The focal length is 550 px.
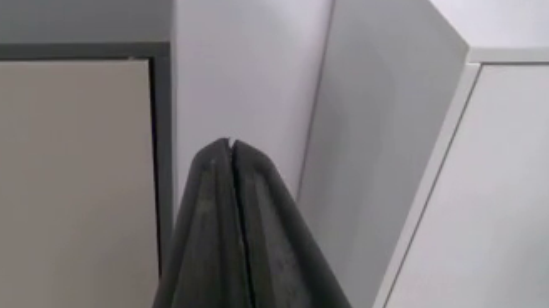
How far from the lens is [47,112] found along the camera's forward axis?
0.329 m

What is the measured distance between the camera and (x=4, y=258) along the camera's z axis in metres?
0.403

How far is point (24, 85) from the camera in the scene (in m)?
0.317

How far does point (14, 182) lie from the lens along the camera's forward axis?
0.359 meters

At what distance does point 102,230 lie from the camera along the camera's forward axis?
402mm

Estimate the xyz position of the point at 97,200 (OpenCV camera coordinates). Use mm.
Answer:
(-128, 34, 381)

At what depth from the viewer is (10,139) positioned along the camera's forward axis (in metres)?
0.336

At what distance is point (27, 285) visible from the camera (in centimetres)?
42.7

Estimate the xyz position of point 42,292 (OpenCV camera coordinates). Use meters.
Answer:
(-0.197, 0.118, 0.437)

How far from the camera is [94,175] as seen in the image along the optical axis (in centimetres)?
36.6

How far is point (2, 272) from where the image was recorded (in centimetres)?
41.2

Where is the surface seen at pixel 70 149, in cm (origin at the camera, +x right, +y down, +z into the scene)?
(-13.5, -0.4, 34.9)
